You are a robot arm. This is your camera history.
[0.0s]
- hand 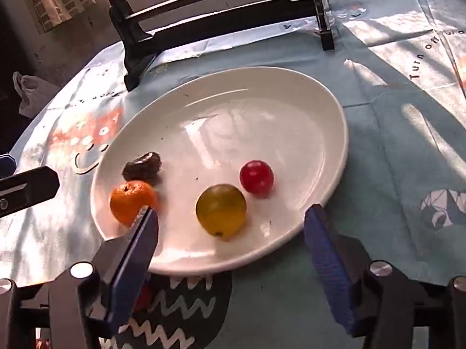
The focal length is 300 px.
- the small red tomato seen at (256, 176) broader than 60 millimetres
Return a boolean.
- false
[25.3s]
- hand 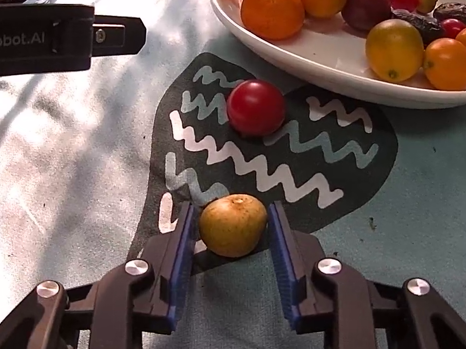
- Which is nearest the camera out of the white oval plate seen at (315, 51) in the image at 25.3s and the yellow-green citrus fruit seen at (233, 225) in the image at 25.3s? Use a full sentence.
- Between the white oval plate seen at (315, 51) in the image at 25.3s and the yellow-green citrus fruit seen at (233, 225) in the image at 25.3s, the one closer to the camera is the yellow-green citrus fruit.
